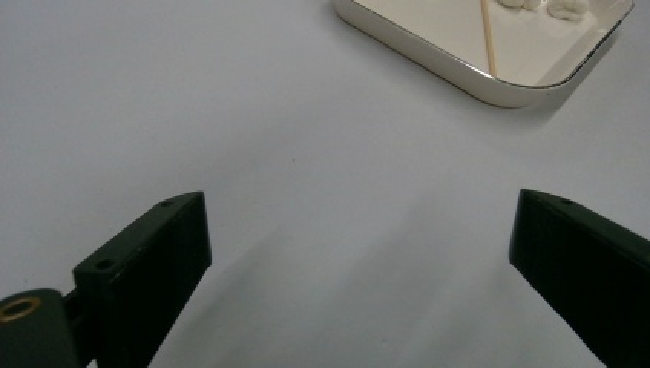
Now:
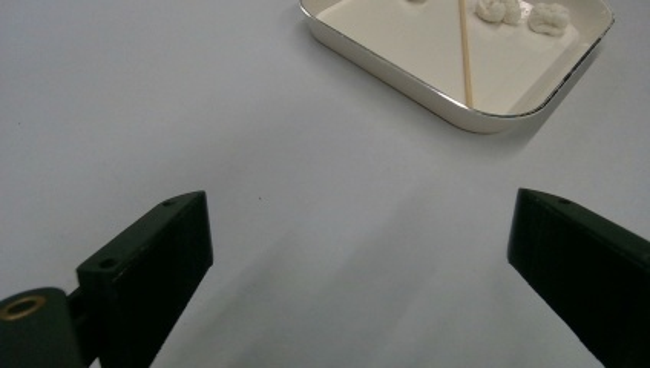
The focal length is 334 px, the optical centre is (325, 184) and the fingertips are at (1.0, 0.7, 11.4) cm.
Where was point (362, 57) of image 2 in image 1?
[390, 33]
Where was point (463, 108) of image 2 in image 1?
[490, 78]
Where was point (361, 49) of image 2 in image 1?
[389, 25]
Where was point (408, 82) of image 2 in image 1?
[435, 54]
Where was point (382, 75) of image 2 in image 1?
[409, 51]
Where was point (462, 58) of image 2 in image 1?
[484, 38]
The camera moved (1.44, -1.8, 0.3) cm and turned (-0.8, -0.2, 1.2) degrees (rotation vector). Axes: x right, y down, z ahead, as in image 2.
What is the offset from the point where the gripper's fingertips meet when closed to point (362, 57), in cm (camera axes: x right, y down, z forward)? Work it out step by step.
Match in image 1: (390, 33)
Lens distortion: small
Corrected for the turn = (390, 33) rotated by (0.8, 0.2, -1.2) degrees = (388, 26)
Shift in y = 26 - 57 = -31 px
Pixels from centre = 26 - 184 = -158 px
Depth = (focal length * move down - pixels from centre * move ahead) / shift = (334 * (-1.8) - (-158) * 0.3) / (-31) = (-601.2 - (-47.4)) / (-31) = -553.8 / (-31) = 17.9 cm
Right of the camera = (x - centre x) * depth / focal length = (362 - 325) * 17.9 / 334 = 2.0 cm
Down from the camera = (y - centre y) * depth / focal length = (57 - 184) * 17.9 / 334 = -6.8 cm
Offset = (right, down, depth) - fingertips = (2.0, -6.8, 17.9) - (1.0, 0.7, 11.4) = (1.0, -7.5, 6.5) cm
Would the fingertips close on that exact spot? no
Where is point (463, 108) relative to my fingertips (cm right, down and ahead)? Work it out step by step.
Match in image 1: (490, 78)
Lens distortion: small
Corrected for the turn = (490, 78) rotated by (0.8, 0.2, -1.2) degrees = (490, 69)
Shift in y = 69 - 108 = -39 px
Pixels from centre = 69 - 184 = -115 px
Depth = (focal length * move down - pixels from centre * move ahead) / shift = (334 * (-1.8) - (-115) * 0.3) / (-39) = (-601.2 - (-34.5)) / (-39) = -566.7 / (-39) = 14.5 cm
Right of the camera = (x - centre x) * depth / focal length = (463 - 325) * 14.5 / 334 = 6.0 cm
Down from the camera = (y - centre y) * depth / focal length = (108 - 184) * 14.5 / 334 = -3.3 cm
Offset = (right, down, depth) - fingertips = (6.0, -3.3, 14.5) - (1.0, 0.7, 11.4) = (5.0, -4.0, 3.1) cm
Would the fingertips close on that exact spot? no
